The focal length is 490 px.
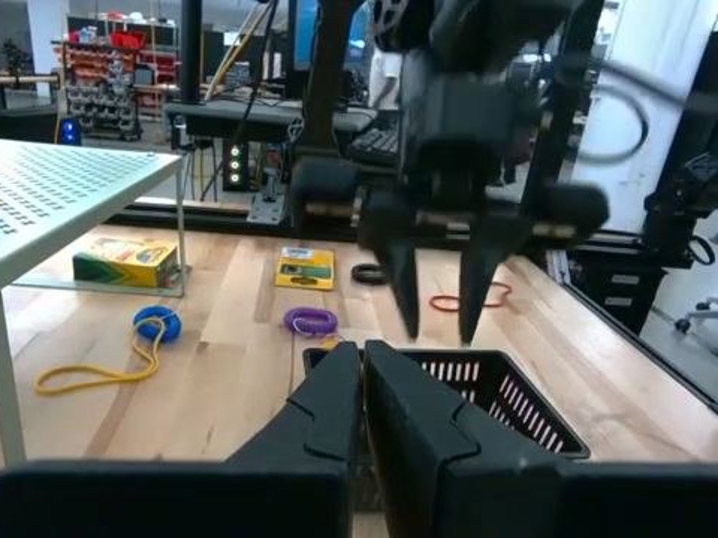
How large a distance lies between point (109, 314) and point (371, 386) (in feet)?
1.482

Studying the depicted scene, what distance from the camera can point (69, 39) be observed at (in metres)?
3.496

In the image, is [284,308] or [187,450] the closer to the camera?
[187,450]

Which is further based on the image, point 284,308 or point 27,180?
point 284,308

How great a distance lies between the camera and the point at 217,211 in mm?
797

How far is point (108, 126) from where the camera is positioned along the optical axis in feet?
12.312

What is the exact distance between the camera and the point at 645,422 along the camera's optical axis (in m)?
0.416

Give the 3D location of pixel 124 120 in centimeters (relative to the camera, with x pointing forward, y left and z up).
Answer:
(375.2, 188.9, 120.0)

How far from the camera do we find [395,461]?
8.2 centimetres

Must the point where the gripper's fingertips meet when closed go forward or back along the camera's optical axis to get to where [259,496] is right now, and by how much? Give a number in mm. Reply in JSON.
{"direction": "back", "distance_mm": 76}

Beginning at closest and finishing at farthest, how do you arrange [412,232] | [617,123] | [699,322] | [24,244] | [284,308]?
[24,244], [412,232], [284,308], [699,322], [617,123]

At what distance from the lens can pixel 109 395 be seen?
1.157 feet

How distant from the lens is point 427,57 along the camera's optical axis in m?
0.327

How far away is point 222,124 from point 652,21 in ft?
11.297

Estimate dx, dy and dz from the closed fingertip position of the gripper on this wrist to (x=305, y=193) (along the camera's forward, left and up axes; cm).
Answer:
(18.1, 3.3, 6.5)

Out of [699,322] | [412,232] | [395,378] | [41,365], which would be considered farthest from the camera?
[699,322]

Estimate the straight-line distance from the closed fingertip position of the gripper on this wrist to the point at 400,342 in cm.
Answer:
39.1

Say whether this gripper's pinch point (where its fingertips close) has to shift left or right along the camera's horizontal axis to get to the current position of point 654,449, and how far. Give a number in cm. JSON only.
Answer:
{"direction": "right", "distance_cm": 22.2}

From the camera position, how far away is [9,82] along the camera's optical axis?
3.675m

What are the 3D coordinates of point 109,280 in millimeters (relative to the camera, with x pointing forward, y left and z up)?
(529, 284, -13)

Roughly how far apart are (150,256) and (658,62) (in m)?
3.937

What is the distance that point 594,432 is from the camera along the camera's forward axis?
0.393 metres

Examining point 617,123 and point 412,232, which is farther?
point 617,123

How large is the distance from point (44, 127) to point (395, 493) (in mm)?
4531

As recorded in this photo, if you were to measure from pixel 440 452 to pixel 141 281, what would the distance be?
53.4cm

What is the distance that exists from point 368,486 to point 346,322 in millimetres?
244

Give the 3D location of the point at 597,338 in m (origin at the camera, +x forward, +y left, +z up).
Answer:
(0.558, -0.262, -0.077)
